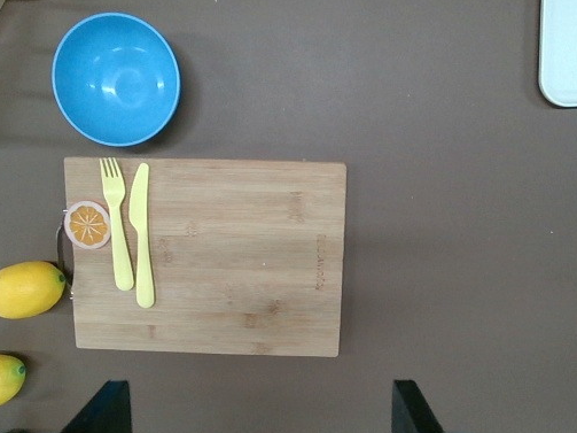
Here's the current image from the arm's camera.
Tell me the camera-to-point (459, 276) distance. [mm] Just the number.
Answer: 538
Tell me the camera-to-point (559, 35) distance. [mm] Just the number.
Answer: 492
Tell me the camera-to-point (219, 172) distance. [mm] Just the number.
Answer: 515
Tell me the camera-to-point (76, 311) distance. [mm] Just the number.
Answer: 547
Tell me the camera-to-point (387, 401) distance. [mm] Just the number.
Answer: 565
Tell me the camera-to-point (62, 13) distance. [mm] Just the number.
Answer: 505
